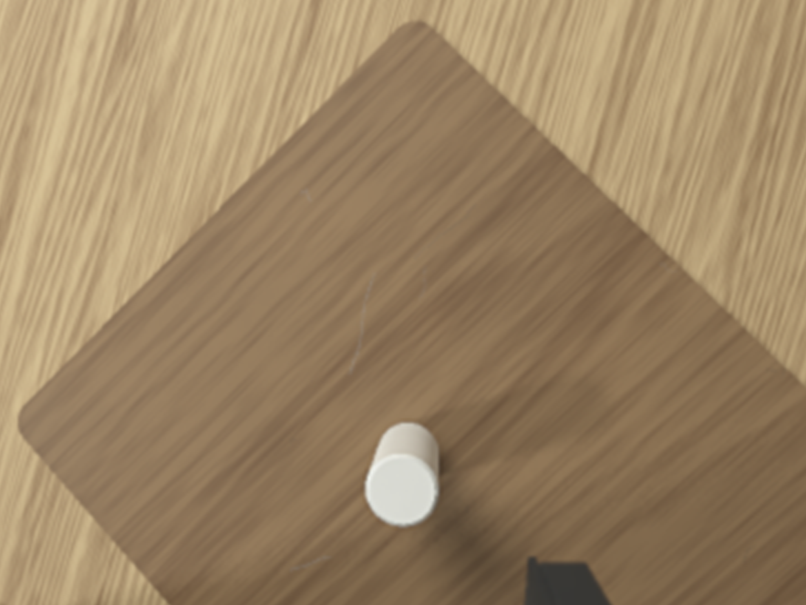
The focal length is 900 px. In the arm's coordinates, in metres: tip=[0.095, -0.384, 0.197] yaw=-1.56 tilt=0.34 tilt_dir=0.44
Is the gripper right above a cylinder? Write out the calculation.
Cylinder: at (404, 475)
Going straight down, the gripper lands at: (383, 355)
Offset right in the image ≈ 0.012 m
Offset up in the image ≈ -0.035 m
Image right, in the arm's axes = (cos(yaw), sin(yaw)) = (cos(-1.56), sin(-1.56)) = (0.011, -1.000)
Image up, in the arm's axes = (-sin(yaw), cos(yaw)) = (1.000, 0.011)
Move = offset right × image right + offset up × image up = 0.012 × (0.011, -1.000) + (-0.035) × (1.000, 0.011) = (-0.035, -0.012) m
New position = tip + move = (0.095, -0.384) + (-0.035, -0.012) = (0.060, -0.396) m
Length of the move = √((-0.035)² + (-0.012)²) = 0.037 m
Lined up (within 0.02 m)? 0.037 ≥ 0.02, so no
